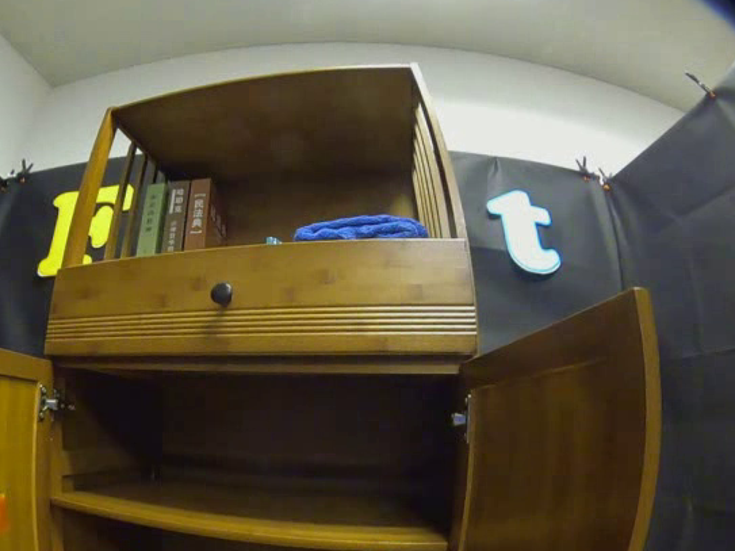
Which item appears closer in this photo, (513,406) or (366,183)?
(513,406)

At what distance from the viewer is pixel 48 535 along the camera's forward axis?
36.3cm

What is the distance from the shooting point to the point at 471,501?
0.379 metres

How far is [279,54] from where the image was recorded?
1.885 m

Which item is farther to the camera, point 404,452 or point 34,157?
point 34,157

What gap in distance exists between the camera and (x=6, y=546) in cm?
28.4

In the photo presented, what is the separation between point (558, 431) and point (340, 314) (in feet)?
0.927

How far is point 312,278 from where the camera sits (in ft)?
1.646

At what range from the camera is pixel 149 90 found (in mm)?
1763

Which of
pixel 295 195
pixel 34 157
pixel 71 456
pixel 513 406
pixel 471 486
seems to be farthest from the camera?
pixel 34 157

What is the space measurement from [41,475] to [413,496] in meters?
0.629

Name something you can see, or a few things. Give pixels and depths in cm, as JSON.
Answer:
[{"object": "blue cloth", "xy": [360, 228], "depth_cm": 61.5}, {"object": "dark knob", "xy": [222, 294], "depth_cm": 47.7}]

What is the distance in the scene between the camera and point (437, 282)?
493 millimetres

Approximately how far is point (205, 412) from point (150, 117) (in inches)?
28.15

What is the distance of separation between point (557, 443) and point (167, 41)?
240.5 cm

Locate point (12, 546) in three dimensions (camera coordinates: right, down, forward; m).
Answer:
(-0.420, 0.362, 0.294)

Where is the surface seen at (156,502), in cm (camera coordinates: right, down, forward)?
(-29.4, 36.8, 48.8)

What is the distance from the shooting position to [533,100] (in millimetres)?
1791
